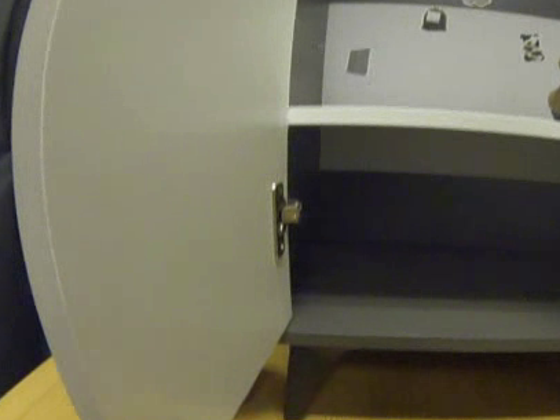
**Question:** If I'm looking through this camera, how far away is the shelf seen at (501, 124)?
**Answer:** 0.305 metres

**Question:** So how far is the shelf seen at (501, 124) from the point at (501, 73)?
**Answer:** 0.363 metres

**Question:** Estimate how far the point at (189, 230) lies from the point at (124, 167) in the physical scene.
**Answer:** 0.062 metres

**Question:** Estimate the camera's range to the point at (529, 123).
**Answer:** 0.297 metres

